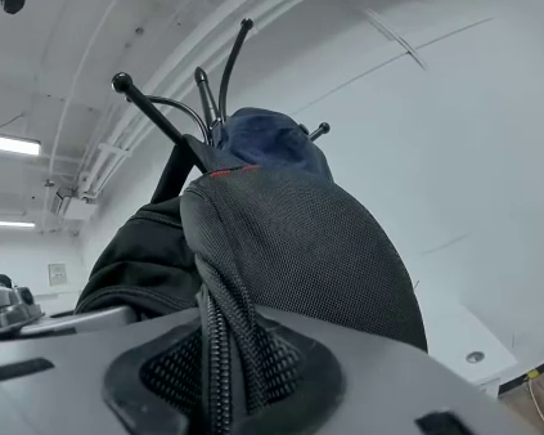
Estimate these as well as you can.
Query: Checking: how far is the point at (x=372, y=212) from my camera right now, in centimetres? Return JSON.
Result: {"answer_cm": 105.4}
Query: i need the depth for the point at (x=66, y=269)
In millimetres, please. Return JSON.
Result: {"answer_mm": 3002}
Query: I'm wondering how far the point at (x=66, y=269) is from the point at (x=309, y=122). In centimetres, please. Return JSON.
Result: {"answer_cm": 574.5}
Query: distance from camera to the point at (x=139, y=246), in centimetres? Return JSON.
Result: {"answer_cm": 14.0}
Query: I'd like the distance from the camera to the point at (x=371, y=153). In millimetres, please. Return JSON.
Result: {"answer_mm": 1053}
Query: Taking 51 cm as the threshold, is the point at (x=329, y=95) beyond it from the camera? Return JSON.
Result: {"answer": true}
